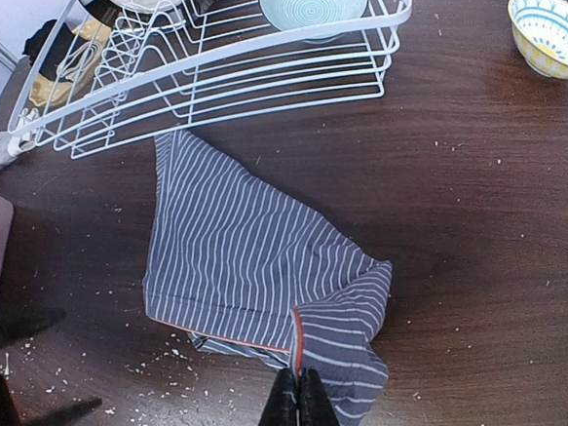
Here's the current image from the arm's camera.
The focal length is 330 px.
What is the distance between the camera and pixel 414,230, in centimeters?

around 25.4cm

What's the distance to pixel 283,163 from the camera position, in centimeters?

around 30.1cm

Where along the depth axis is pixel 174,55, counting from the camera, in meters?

around 0.380m

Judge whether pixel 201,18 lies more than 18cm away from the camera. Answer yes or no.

yes

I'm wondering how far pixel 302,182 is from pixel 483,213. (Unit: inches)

around 6.3in

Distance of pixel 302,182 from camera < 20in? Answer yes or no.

yes

